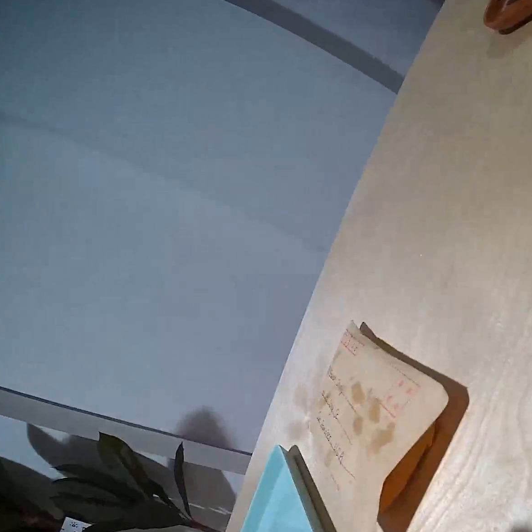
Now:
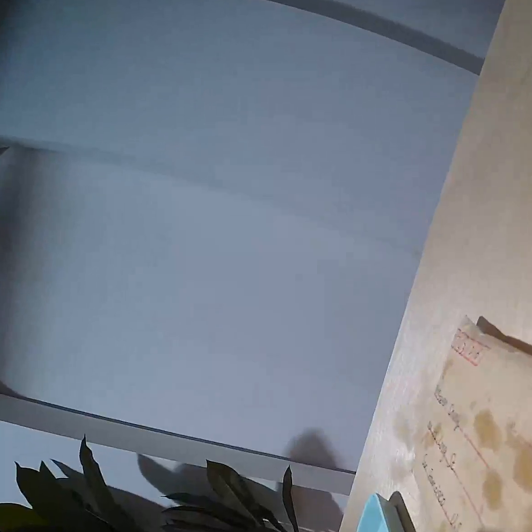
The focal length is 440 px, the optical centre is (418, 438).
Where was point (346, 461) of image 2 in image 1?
[239, 440]
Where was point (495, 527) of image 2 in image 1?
[358, 443]
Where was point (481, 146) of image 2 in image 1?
[376, 191]
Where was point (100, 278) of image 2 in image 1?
[3, 242]
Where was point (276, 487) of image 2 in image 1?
[167, 463]
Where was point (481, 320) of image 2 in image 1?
[362, 325]
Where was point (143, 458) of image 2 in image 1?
[33, 428]
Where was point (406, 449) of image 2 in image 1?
[303, 413]
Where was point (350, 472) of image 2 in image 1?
[242, 452]
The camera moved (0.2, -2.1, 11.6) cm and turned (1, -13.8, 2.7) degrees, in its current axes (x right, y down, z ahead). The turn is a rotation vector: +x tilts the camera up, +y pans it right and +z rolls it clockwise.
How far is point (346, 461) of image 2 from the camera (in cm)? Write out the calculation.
Match in image 1: (239, 440)
Lens distortion: small
Corrected for the turn = (239, 440) rotated by (-1, 13.8, -2.7) degrees = (354, 453)
Shift in x = 354 - 346 = 8 px, too small to triangulate
Estimated depth ≈ 160.0 cm
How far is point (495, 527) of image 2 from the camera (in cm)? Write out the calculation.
Match in image 1: (358, 443)
Lens distortion: small
Corrected for the turn = (358, 443) rotated by (-1, 13.8, -2.7) degrees = (465, 451)
Shift in y = 451 - 527 = -76 px
Pixels from centre = 451 - 438 = 13 px
Depth = (focal length · move down - pixels from centre · move ahead) / shift = (440 · (-2.1) - 13 · 11.6) / (-76) = (-924 - 150.8) / (-76) = -1074.8 / (-76) = 14.1 cm
